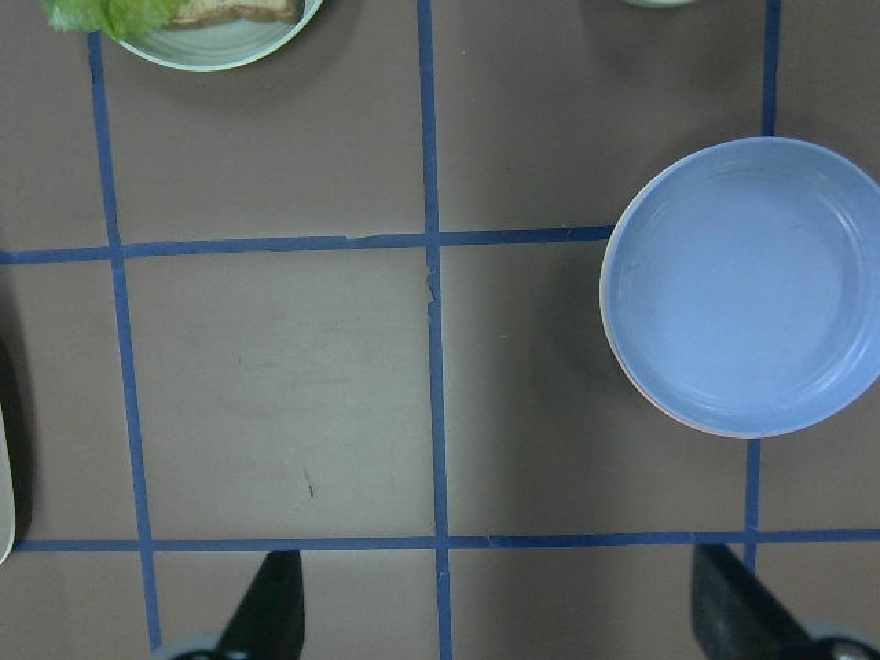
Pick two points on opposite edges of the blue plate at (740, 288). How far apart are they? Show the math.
Physical size ≈ 20.7 cm
Edge pixels: (740, 140), (740, 436)
Apparent size = 436 - 140 = 296 px
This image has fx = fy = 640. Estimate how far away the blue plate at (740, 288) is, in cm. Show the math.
Distance = focal length × physical size / apparent size = 640 × 20.7 / 296 = 44.8 cm
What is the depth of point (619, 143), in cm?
45.9
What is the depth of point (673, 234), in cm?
46.0
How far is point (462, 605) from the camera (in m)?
0.515
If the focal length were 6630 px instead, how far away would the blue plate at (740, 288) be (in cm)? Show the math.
Distance = focal length × physical size / apparent size = 6630 × 20.7 / 296 = 463.7 cm
